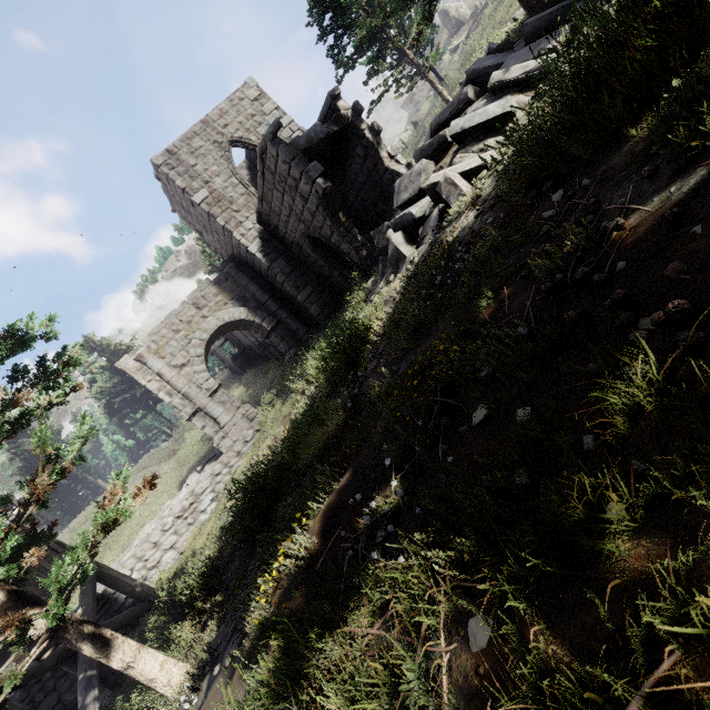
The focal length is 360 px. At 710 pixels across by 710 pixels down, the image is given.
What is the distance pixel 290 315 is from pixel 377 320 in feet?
38.5

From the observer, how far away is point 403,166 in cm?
1234

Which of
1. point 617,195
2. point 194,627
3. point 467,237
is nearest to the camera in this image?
point 617,195

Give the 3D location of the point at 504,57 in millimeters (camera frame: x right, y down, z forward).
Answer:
(2837, -5664, 6750)

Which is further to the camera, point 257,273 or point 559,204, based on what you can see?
point 257,273

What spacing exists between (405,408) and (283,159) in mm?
9769

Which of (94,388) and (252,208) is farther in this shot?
(94,388)

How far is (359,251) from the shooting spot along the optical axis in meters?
11.6

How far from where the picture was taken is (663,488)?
106 cm

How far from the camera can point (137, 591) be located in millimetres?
10508

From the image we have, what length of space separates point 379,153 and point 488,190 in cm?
887

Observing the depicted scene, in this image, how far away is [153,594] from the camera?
10.7 meters

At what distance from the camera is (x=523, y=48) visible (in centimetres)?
673

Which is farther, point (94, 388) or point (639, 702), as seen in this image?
point (94, 388)

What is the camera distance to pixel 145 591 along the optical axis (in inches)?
418

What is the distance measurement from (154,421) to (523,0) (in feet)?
193

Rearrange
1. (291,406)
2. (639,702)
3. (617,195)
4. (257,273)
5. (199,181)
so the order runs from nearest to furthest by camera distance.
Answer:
(639,702)
(617,195)
(291,406)
(199,181)
(257,273)

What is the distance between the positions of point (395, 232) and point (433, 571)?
23.8ft

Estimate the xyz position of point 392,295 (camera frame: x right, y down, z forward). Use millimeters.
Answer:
(745, -1189, 7113)

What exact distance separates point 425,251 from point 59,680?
755 inches

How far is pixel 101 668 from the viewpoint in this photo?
10.3 meters

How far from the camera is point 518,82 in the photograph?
5.88 meters

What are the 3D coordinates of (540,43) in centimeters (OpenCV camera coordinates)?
(312, -523, 596)
